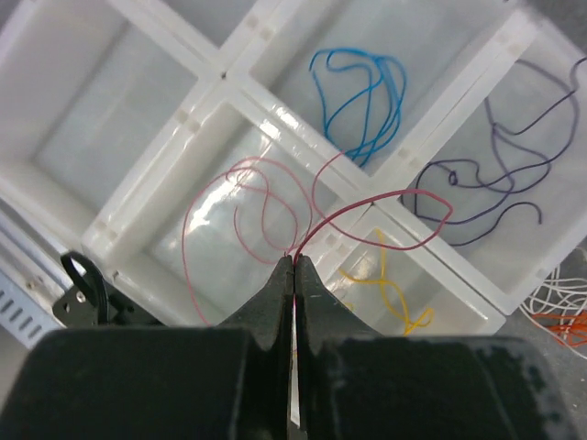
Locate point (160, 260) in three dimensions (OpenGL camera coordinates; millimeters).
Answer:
(-121, -35, -311)

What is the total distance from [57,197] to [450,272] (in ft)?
0.996

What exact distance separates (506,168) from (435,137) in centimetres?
11.5

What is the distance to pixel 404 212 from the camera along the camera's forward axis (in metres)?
0.228

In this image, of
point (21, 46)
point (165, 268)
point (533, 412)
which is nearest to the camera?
point (533, 412)

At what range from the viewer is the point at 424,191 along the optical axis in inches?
11.65

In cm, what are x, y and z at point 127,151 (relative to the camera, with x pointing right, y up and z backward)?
(-14.5, 5.8, -30.1)

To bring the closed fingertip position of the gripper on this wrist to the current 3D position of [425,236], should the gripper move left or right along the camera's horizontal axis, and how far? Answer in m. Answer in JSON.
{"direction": "right", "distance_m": 0.083}

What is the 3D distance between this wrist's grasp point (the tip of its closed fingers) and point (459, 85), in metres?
0.156

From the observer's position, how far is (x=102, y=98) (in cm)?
29.3

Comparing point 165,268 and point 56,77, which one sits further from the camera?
point 165,268

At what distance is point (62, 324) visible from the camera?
1.032 ft

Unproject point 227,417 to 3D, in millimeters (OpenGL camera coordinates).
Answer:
(-6, -17, -30)

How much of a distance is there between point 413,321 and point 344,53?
0.227 meters

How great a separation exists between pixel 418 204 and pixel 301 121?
0.446ft

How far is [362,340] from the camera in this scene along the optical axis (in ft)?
0.110

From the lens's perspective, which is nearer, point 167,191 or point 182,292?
point 167,191

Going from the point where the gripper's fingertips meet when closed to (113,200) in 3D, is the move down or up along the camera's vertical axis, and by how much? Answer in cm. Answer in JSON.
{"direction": "up", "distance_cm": 3.3}

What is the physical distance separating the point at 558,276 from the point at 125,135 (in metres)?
0.390

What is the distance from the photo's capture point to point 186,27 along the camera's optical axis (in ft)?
0.701

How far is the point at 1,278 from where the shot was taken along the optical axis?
0.316 metres

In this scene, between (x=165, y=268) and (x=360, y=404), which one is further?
(x=165, y=268)

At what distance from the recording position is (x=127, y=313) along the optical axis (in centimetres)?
31.3

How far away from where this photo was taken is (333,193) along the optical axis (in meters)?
0.302

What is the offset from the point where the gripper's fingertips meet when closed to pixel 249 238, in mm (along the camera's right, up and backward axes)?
(-41, 4, -160)

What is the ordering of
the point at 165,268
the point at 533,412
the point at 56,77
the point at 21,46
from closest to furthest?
1. the point at 533,412
2. the point at 21,46
3. the point at 56,77
4. the point at 165,268

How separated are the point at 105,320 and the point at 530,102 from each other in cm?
39.4
